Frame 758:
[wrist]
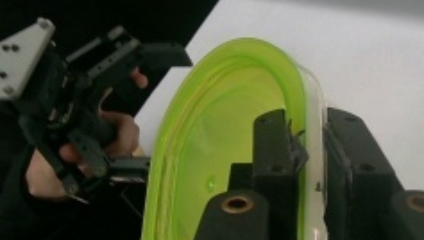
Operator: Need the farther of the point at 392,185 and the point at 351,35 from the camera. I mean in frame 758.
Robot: The point at 351,35.
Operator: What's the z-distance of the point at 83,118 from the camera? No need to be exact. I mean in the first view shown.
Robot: 13 in.
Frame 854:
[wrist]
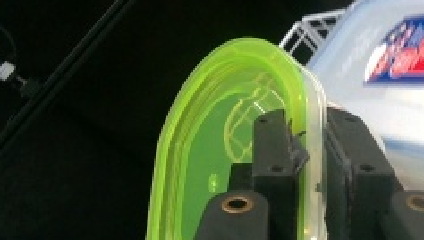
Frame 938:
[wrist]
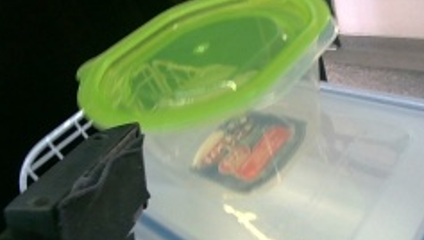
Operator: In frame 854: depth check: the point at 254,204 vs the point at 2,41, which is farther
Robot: The point at 2,41.
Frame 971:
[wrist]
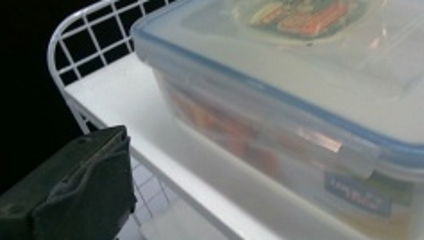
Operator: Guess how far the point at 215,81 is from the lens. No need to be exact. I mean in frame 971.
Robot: 7 in.
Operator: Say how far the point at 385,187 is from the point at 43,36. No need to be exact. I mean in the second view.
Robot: 45 in.
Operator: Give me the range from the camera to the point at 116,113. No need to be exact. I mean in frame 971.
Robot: 12 in.
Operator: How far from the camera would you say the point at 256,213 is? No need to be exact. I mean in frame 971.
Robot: 8 in.
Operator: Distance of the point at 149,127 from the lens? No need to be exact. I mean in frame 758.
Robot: 19 in.
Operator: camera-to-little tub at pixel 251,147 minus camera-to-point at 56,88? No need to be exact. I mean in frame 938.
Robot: -39 in.
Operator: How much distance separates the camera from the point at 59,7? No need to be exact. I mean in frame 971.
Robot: 46 in.
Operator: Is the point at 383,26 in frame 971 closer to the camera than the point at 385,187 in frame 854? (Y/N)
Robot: N.
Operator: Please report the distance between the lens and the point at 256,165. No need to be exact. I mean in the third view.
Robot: 7 in.
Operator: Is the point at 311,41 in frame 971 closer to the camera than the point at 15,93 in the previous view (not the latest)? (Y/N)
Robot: Y.
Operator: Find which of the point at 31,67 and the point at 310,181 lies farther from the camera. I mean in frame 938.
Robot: The point at 31,67.
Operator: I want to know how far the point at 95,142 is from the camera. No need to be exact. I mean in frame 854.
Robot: 47 in.
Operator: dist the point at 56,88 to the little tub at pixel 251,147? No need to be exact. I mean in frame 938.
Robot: 44 in.
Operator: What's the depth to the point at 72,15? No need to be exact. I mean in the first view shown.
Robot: 45 in.
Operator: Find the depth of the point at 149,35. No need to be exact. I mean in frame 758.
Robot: 48 in.
